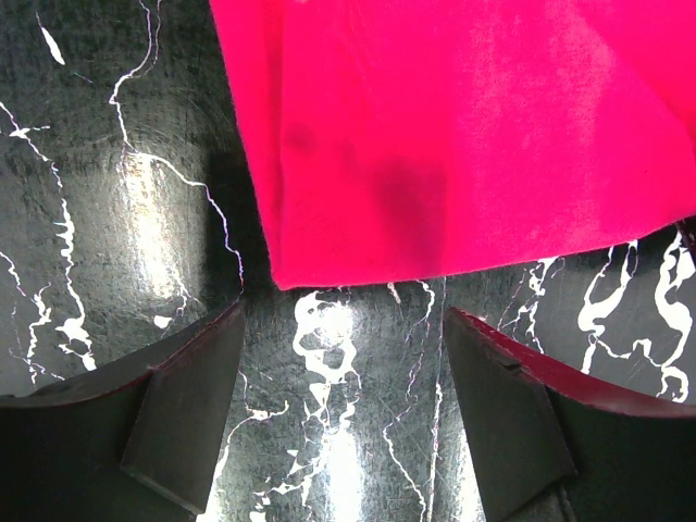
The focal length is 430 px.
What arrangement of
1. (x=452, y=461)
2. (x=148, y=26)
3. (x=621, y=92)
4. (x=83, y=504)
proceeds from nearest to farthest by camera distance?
(x=83, y=504)
(x=148, y=26)
(x=621, y=92)
(x=452, y=461)

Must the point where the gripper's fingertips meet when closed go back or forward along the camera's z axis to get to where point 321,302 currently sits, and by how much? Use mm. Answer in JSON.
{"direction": "forward", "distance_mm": 20}

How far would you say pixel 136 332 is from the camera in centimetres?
16.0

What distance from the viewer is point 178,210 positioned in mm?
149

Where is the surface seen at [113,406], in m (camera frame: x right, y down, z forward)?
(-0.039, 0.023, 0.069)

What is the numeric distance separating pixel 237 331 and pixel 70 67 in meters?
0.097

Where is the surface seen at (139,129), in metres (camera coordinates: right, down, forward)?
(-0.069, -0.045, 0.139)

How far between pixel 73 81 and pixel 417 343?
0.512 ft

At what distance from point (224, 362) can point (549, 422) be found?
9.0cm

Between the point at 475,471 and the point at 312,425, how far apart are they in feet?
0.285

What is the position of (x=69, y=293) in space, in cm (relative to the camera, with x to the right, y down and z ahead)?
(-10.1, 1.0, 15.1)

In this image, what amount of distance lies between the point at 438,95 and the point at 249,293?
99 mm

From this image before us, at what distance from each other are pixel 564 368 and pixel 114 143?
147mm

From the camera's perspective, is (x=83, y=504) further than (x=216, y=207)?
No

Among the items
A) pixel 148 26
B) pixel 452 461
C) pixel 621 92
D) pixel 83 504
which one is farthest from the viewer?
pixel 452 461

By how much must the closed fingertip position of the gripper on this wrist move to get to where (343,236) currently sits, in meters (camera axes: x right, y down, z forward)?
(0.000, -0.029, 0.002)

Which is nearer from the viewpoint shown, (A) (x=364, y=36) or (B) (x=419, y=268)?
(A) (x=364, y=36)

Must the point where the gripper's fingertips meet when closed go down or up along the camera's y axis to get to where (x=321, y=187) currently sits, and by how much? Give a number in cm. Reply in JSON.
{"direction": "up", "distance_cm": 4.6}

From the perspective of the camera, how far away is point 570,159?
159 millimetres

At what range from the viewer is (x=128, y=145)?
0.457ft

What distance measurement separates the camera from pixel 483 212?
158mm

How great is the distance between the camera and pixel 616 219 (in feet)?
0.548

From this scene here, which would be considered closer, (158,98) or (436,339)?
(158,98)

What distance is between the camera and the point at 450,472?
211 mm

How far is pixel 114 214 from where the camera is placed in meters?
0.145

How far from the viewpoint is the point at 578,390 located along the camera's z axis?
3.07 inches

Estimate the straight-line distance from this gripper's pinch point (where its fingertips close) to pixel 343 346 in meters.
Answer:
0.032
